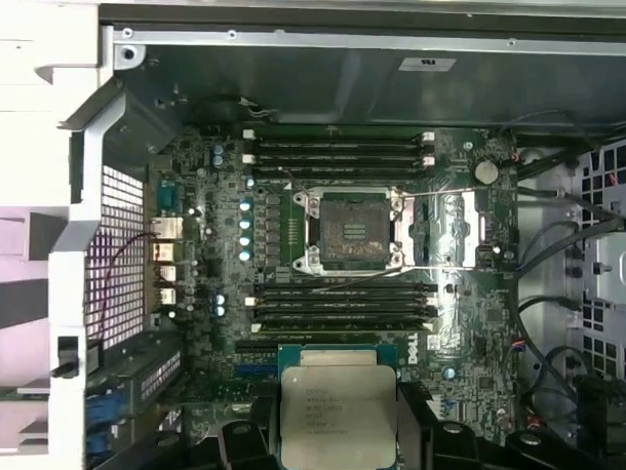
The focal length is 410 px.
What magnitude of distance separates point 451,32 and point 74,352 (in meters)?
0.239

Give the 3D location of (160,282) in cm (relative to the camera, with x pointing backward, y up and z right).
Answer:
(-32.4, -3.8, -12.2)

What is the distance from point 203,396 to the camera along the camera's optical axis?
277 millimetres

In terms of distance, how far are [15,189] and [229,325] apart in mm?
224

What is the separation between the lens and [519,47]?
0.204 m

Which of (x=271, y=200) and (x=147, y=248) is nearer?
(x=147, y=248)

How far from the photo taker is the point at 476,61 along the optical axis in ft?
0.750

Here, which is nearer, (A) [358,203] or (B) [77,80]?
(B) [77,80]

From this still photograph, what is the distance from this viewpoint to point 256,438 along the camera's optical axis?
10.1 centimetres

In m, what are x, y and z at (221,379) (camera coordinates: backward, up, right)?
(-0.337, -0.121, -0.077)

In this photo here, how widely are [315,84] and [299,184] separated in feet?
0.332

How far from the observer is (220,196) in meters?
0.345

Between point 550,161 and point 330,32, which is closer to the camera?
point 330,32

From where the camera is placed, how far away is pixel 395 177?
34.7 centimetres

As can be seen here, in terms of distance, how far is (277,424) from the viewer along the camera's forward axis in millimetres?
140

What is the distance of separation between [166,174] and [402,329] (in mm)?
238

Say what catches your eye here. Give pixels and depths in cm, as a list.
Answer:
- socket (353,230): 34.4 cm
- cpu (336,414): 14.3 cm

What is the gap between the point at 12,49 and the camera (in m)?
0.360
